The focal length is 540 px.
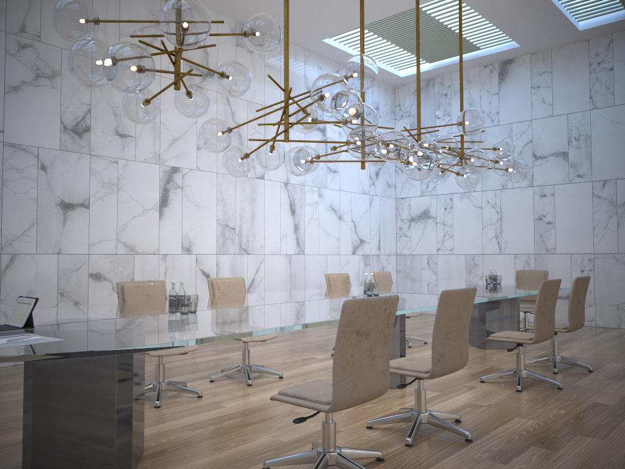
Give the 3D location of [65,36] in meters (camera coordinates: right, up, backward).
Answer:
(-1.58, 1.26, -3.44)

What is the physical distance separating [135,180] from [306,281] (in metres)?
3.71

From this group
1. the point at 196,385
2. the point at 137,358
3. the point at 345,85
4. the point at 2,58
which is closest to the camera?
the point at 137,358

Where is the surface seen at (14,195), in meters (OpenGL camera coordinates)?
(-3.37, 0.45, -6.12)

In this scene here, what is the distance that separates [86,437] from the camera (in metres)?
2.85

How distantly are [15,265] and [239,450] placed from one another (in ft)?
13.5

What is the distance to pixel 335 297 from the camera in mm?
4935

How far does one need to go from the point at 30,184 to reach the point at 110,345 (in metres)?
4.78

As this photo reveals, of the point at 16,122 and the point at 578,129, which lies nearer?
the point at 16,122

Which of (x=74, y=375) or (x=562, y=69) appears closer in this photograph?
(x=74, y=375)

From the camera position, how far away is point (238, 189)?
8.62m

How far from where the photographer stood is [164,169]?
761 cm

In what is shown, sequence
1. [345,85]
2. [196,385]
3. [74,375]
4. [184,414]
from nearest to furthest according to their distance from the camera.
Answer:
[74,375] < [345,85] < [184,414] < [196,385]

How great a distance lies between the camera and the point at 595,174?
30.7 ft

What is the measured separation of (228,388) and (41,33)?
472 centimetres

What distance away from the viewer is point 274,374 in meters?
5.39

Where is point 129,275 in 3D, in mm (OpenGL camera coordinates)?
(-2423, -544, -7151)

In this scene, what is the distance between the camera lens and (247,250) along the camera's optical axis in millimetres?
8715

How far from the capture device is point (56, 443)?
283 centimetres

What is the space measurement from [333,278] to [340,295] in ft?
5.54

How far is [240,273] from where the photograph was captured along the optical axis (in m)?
8.59

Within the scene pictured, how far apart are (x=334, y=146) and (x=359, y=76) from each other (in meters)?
1.58

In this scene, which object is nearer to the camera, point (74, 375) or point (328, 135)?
point (74, 375)
